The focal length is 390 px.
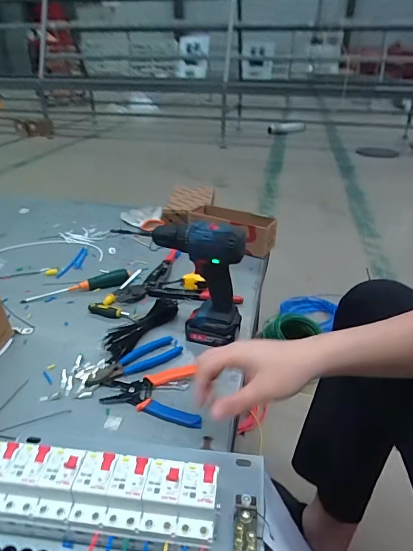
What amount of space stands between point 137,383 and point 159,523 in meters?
0.24

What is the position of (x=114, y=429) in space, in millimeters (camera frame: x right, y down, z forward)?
(-128, 213, 540)

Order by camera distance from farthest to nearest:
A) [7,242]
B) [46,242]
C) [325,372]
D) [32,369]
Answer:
[7,242]
[46,242]
[32,369]
[325,372]

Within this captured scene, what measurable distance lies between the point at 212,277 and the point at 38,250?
0.62 meters

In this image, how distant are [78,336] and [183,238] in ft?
0.92

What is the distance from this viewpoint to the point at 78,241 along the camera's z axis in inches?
43.30

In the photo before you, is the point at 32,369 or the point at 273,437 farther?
the point at 273,437

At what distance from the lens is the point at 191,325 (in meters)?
0.70

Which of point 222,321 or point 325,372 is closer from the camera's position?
point 325,372

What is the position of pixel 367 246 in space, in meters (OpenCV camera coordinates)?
(0.917, -0.163, 2.222)

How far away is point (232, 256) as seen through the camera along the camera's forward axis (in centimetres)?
62.2

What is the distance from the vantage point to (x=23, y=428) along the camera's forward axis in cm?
54.5

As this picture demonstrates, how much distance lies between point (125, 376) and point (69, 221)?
0.75m

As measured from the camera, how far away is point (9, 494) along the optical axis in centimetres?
40.0

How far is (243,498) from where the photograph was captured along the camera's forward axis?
440 millimetres

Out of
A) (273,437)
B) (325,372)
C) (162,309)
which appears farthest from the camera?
(273,437)

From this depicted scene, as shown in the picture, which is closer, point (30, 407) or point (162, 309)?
point (30, 407)

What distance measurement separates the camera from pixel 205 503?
37.3 centimetres

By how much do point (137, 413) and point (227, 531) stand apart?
0.21 m

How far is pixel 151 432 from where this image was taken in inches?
21.02

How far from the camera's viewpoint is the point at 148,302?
813 millimetres

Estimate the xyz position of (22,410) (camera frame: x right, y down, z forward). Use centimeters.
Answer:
(-27.0, 19.8, 57.2)

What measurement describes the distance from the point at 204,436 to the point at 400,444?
0.29m
